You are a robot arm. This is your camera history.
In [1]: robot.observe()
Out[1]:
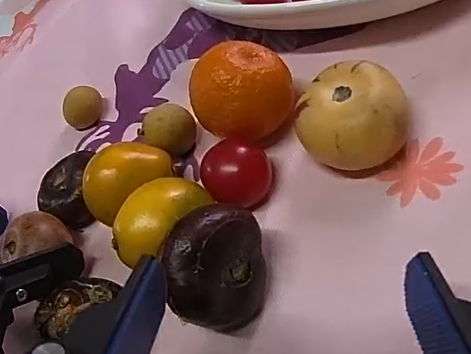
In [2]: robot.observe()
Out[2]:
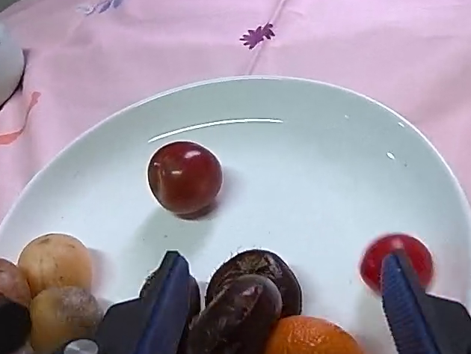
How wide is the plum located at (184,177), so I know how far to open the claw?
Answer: about 1.6 in
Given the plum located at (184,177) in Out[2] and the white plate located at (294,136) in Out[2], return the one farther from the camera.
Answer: the white plate
